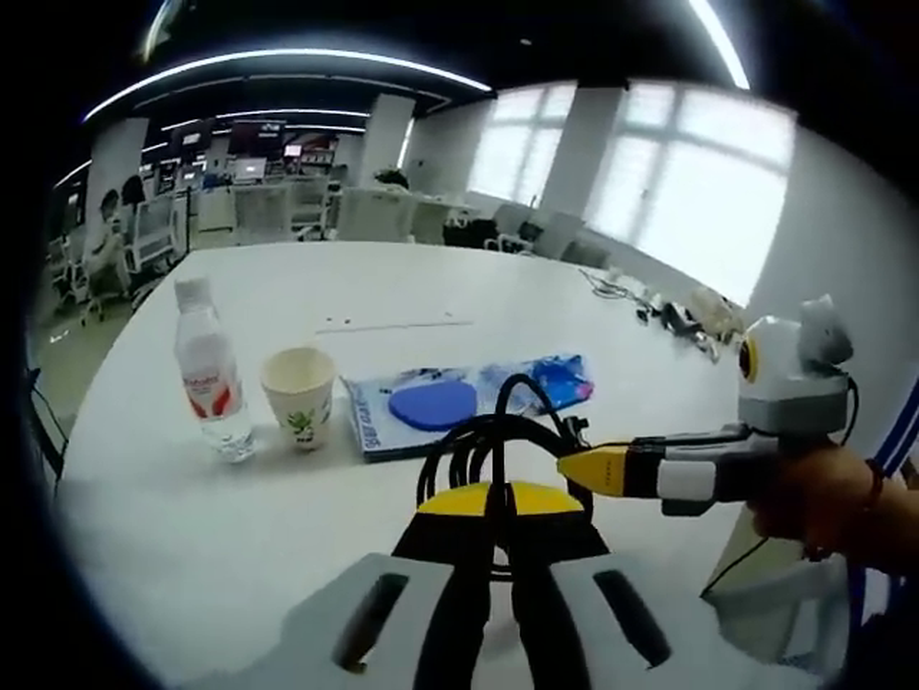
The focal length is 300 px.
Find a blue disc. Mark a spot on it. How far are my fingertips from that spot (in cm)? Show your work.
Where the fingertips would meet: pixel (484, 471), depth ≈ 12.4 cm
Blue disc: pixel (435, 406), depth ≈ 34.7 cm
Forward = object depth − fingertip depth = 34.7 − 12.4 = 22.3 cm
Right of the fingertips ≈ -6.1 cm
Down from the fingertips ≈ 1.0 cm
Total distance = √(forward² + right² + down²) = √(22.3² + (-6.1)² + 1.0²) = 23.1 cm
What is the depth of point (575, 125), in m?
2.491
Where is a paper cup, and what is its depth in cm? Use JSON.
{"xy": [297, 377], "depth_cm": 25.0}
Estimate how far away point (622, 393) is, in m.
0.511
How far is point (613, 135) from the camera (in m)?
2.174
